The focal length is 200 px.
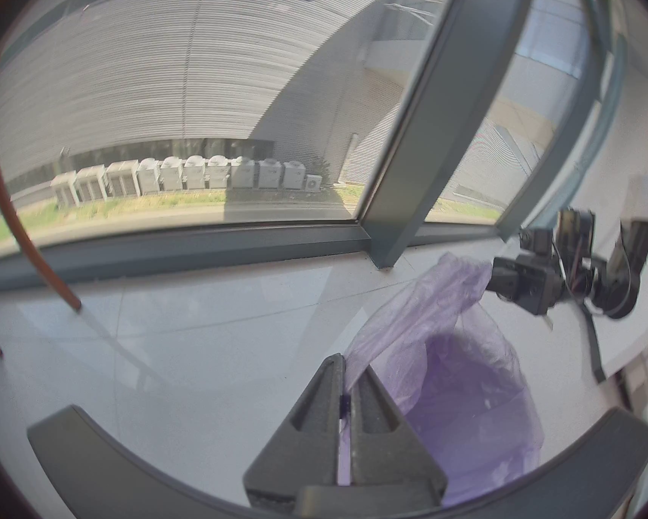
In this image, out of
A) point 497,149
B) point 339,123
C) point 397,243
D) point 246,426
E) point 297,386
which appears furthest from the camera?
point 497,149

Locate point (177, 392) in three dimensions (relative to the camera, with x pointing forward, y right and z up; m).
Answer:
(0.237, -0.236, -0.209)

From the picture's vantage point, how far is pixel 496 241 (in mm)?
1181

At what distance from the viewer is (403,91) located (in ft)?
1.16

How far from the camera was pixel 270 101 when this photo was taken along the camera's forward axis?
305 millimetres

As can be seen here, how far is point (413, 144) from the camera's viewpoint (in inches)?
14.89

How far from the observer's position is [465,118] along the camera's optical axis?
263 millimetres

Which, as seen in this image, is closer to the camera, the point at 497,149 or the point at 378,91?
the point at 378,91

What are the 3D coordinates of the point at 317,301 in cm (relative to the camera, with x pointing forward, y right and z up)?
(44.0, -1.4, -9.6)

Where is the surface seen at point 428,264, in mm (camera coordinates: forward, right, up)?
(682, 393, -18)

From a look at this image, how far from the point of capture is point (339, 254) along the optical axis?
571 millimetres

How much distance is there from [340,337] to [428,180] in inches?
15.05

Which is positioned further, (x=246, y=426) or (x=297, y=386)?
(x=297, y=386)

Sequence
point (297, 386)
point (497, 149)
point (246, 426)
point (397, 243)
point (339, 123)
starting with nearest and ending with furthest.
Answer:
point (246, 426) → point (297, 386) → point (339, 123) → point (397, 243) → point (497, 149)

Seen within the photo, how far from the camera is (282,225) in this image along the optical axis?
509 millimetres

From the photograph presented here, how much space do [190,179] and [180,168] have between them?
0.100 ft

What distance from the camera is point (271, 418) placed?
0.26 m

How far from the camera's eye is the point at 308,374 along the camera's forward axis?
32.5cm

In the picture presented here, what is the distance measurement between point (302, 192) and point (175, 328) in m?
0.40

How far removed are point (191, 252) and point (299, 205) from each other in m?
0.28

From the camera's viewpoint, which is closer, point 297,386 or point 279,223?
point 297,386

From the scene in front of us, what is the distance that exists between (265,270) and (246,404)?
0.930 feet

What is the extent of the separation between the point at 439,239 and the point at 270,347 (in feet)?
2.63
